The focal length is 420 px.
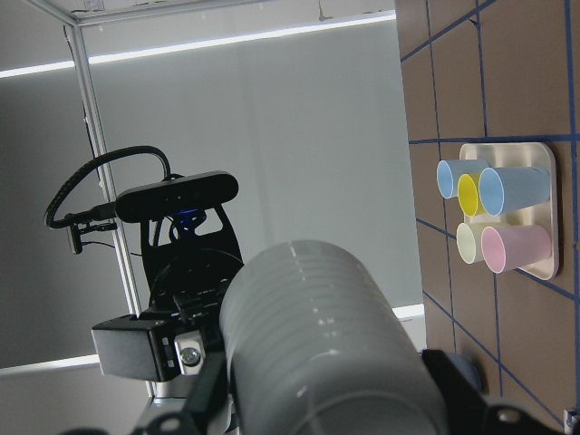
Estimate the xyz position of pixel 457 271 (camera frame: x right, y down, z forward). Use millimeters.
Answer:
(416, 136, 1062)

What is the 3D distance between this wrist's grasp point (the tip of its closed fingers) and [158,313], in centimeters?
12.2

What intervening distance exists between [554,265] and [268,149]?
1.58 m

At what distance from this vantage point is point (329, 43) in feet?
6.54

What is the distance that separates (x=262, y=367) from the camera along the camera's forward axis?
136mm

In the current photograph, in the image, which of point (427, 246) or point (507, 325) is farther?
point (427, 246)

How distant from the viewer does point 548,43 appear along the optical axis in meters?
0.60

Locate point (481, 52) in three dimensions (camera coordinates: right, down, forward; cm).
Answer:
(35.4, -30.9, 78.4)

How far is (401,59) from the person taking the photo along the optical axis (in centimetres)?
122.0

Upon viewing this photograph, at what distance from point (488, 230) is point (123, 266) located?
1.14 metres

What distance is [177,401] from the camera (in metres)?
0.32

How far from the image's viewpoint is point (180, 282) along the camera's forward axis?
0.28m

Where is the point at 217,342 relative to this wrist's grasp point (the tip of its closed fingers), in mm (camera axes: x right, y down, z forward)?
(-46, 0, 35)

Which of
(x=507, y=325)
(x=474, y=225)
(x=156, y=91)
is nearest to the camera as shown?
(x=474, y=225)

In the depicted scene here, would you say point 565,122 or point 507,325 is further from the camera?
point 507,325

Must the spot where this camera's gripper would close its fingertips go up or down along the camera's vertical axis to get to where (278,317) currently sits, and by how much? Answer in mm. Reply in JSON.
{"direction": "up", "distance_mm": 23}

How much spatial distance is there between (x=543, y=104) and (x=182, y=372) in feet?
2.15

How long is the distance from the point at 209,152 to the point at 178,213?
6.070 feet

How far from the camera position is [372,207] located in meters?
2.14

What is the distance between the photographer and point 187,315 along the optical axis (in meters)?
0.22

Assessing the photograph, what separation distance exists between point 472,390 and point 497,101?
757 millimetres

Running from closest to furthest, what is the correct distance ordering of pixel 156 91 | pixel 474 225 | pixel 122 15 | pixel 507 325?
pixel 474 225 < pixel 507 325 < pixel 122 15 < pixel 156 91

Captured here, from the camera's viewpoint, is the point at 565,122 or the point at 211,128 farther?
the point at 211,128

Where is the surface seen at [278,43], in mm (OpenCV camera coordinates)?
(-63, -821, 1994)

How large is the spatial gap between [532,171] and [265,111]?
1.56 m

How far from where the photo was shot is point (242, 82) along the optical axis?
6.648ft

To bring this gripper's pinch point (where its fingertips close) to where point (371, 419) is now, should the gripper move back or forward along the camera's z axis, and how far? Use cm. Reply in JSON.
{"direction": "back", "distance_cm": 4.1}
